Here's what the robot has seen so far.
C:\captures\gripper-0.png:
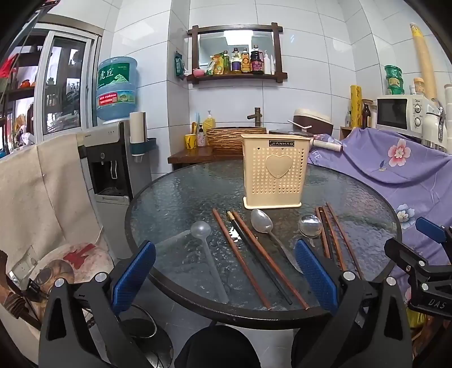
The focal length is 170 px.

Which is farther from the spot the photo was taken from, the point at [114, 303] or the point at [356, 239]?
The point at [356, 239]

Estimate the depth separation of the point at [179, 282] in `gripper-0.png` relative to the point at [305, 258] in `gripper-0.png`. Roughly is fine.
~11 centimeters

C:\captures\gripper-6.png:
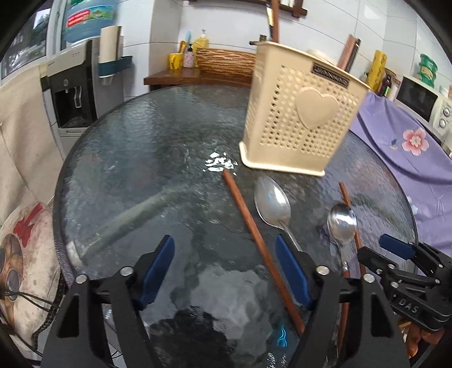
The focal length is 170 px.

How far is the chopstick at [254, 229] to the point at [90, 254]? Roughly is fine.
~16 centimeters

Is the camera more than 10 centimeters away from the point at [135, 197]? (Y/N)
Y

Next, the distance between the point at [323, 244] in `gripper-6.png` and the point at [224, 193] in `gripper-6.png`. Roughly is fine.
~12 centimeters

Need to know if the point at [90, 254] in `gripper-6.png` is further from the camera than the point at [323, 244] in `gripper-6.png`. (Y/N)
N

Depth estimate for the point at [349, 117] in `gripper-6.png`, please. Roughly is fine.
~16 centimeters

